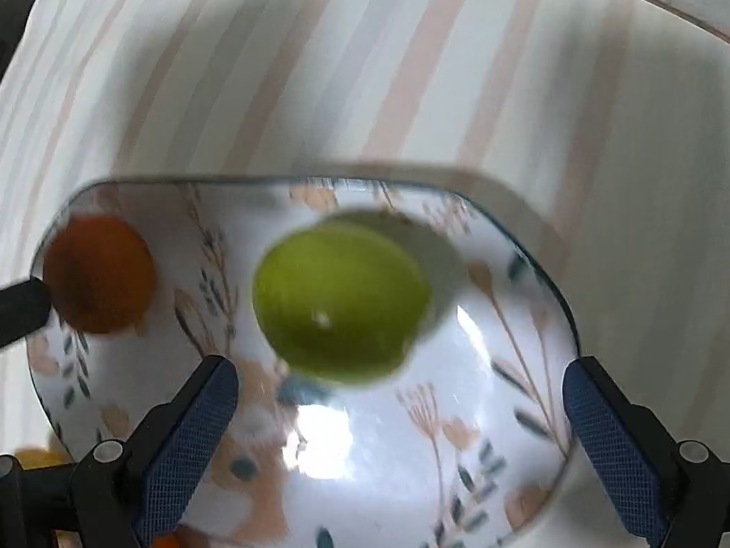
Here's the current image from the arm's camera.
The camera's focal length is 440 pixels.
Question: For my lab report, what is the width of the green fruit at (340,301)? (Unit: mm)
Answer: about 54 mm

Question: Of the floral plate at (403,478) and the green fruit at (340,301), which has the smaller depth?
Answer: the green fruit

